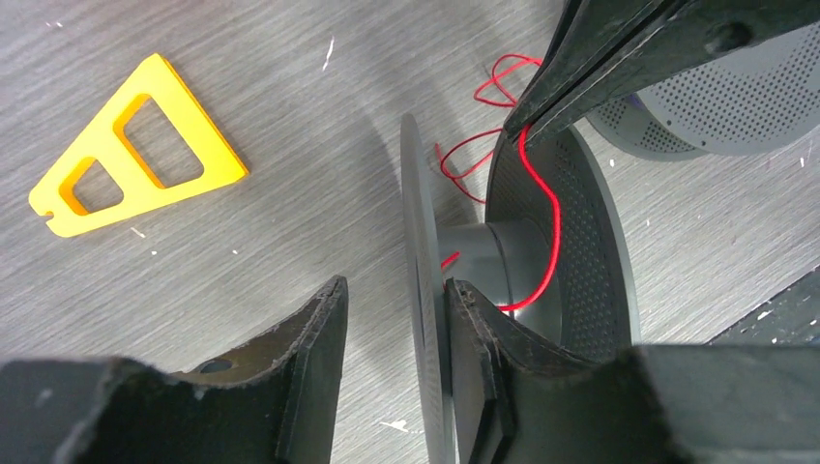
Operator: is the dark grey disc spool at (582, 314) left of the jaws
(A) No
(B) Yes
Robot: A
